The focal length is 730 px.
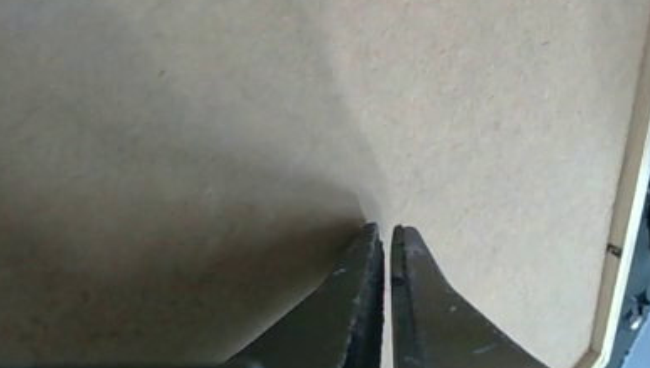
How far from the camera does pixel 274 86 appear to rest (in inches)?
4.59

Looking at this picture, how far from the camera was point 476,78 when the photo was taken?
0.544ft

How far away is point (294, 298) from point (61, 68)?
0.221 feet

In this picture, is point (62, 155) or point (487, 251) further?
point (487, 251)

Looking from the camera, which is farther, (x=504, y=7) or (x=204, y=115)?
(x=504, y=7)

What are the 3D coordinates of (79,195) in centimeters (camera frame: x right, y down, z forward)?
(-3.2, 0.1, 9.7)

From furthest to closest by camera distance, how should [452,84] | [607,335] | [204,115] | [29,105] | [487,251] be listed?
1. [607,335]
2. [487,251]
3. [452,84]
4. [204,115]
5. [29,105]

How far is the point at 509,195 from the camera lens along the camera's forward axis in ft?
0.665

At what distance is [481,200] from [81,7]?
12.6 cm

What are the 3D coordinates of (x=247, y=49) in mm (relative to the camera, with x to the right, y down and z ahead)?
(-11, -20, 110)

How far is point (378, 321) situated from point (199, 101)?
41 millimetres

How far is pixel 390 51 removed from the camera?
0.450 ft

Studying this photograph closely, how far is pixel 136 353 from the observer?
0.114 meters

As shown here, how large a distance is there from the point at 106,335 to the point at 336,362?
0.140 feet

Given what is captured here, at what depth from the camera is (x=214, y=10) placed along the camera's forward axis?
4.03 inches

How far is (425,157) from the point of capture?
0.526 feet

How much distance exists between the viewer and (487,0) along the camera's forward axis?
0.520 ft

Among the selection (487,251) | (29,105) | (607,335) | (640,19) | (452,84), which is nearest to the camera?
(29,105)

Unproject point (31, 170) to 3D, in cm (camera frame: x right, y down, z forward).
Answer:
(-3.5, -0.2, 9.1)

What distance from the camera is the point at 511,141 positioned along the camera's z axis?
0.631 ft

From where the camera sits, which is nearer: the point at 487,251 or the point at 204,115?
the point at 204,115

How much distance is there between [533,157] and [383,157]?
0.077 meters

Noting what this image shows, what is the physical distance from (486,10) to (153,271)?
0.094 m
